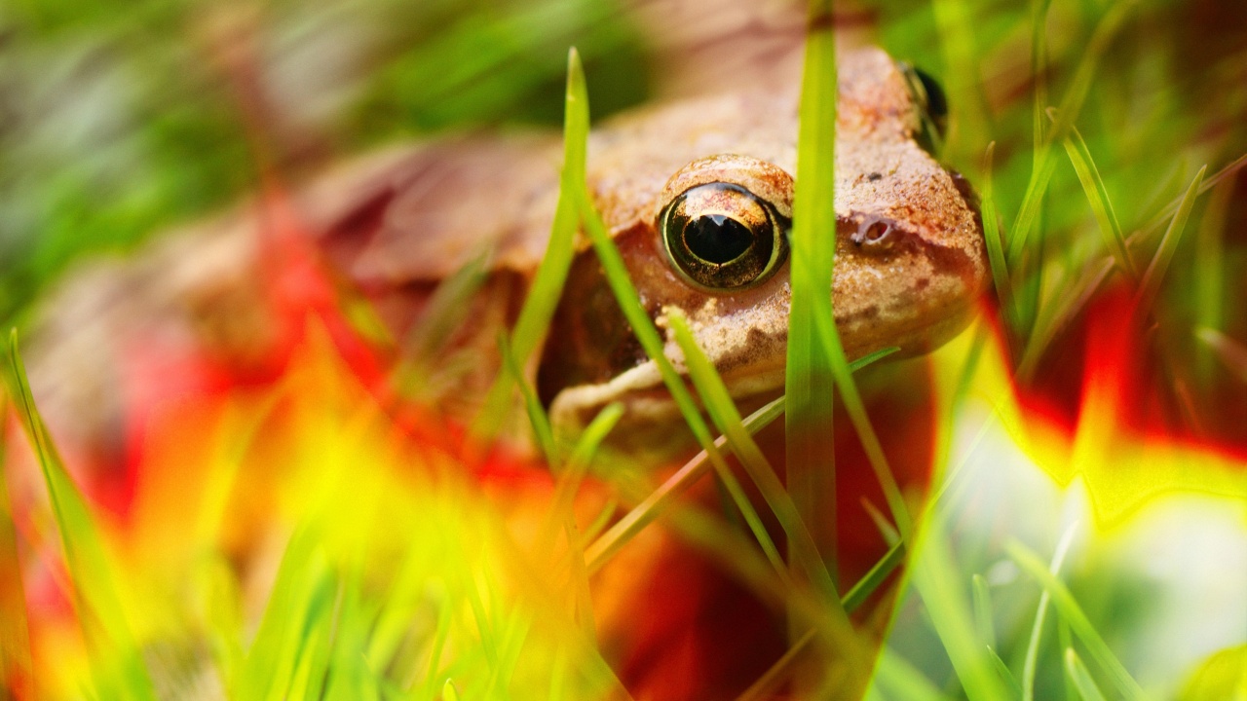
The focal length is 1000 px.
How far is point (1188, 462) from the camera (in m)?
0.04
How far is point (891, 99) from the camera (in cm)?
5.4
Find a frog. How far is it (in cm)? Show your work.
Position in the image: (649, 225)
Opposite edges: (35, 337), (970, 202)
Span in the image = √((970 − 35)² + (337 − 202)²) = 945 px
Real span ≈ 5.5 cm
Distance = focal length × real span ÷ span in the image = 1000 × 5.5 ÷ 945 = 5.8 cm
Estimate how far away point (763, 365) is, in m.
0.05
